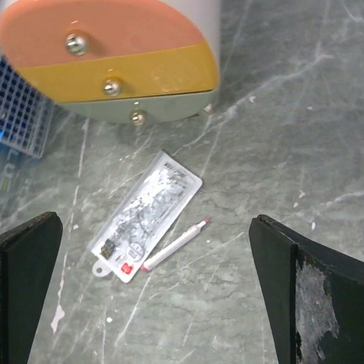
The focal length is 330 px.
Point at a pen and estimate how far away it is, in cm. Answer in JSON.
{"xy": [174, 242], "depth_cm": 43.4}
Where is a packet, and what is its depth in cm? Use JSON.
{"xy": [147, 216], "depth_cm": 45.9}
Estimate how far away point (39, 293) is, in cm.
12.5
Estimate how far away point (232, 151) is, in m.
0.45
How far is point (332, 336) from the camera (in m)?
0.08
